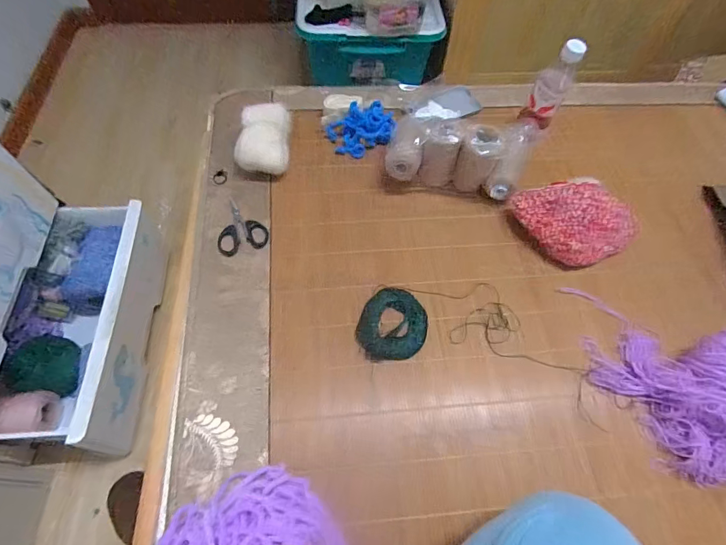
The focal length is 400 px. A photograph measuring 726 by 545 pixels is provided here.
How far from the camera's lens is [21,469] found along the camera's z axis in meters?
0.83

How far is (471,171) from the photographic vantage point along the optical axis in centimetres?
66.6

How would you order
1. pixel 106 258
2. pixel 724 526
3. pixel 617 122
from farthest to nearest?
pixel 106 258, pixel 617 122, pixel 724 526

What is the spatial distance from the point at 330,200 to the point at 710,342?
0.57 m

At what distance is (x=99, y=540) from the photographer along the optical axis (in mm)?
897

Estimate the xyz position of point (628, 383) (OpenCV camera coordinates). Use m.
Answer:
(0.353, 0.148, 0.535)

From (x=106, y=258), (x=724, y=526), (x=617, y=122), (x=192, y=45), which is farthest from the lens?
(x=192, y=45)

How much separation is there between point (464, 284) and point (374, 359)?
0.18 metres

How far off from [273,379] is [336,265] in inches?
7.51

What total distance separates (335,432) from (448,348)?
0.622 ft

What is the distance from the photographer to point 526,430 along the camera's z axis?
1.677ft

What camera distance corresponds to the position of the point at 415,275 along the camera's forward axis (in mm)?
619

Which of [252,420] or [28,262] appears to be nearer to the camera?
[252,420]

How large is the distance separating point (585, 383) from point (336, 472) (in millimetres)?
351

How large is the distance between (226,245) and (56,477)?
2.375ft

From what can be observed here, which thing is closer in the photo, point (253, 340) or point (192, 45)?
point (253, 340)

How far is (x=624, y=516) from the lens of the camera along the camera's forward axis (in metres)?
0.47

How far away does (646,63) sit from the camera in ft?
4.69

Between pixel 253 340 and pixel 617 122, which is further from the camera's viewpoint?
pixel 617 122

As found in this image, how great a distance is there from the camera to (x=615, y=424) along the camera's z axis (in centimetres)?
51.9

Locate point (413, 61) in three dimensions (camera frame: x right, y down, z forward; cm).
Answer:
(17.0, -70.4, 134.3)

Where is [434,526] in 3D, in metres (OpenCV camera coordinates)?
(0.082, 0.292, 0.461)

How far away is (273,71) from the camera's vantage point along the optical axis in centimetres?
200.3
